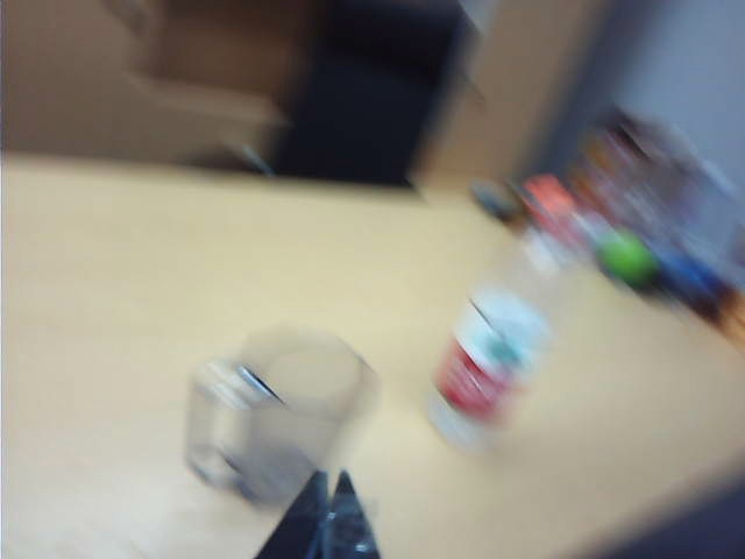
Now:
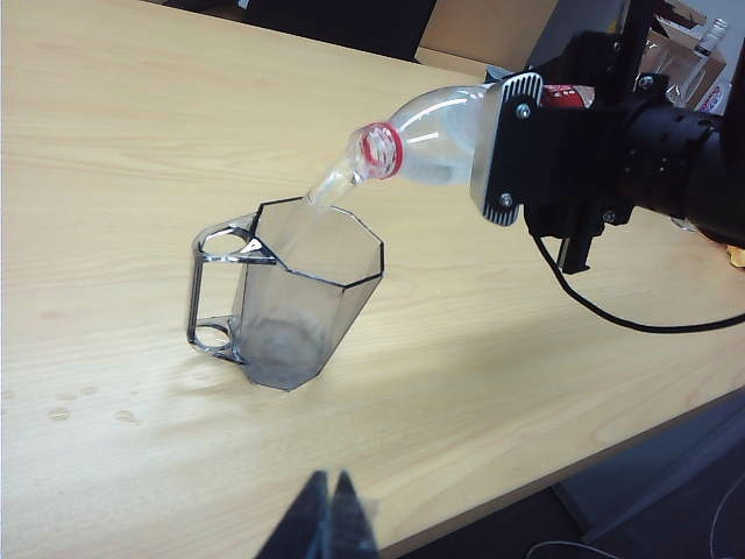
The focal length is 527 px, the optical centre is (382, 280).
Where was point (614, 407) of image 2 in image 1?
[623, 503]
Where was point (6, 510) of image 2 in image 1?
out of view
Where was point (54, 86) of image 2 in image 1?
[78, 252]
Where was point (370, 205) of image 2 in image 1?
[367, 325]
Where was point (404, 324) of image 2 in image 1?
[405, 438]
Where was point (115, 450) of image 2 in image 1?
out of view
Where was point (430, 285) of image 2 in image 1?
[428, 397]
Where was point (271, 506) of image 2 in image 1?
out of view
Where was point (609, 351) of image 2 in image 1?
[613, 445]
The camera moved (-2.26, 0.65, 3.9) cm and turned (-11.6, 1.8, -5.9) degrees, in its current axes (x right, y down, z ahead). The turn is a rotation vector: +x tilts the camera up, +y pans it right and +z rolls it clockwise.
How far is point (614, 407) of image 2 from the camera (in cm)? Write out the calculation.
Same point in image 1: (623, 503)
Lens distortion: small
Without the rotation = (623, 503) rotated by (11.6, -1.8, 5.9) degrees = (572, 404)
Parallax in x = 572 − 614 = -42 px
Pixels from centre = 572 − 382 = 190 px
Depth = (focal length × move right − pixels from centre × move ahead) ÷ parallax = (527 × (-2.26) − 190 × 3.9) ÷ (-42) = (-1191.02 − 741) ÷ (-42) = -1932.02 ÷ (-42) = 46.0 cm
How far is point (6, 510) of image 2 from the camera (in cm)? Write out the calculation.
Same point in image 1: out of view, so can't triangulate
Depth by eye ≈ 23.7 cm
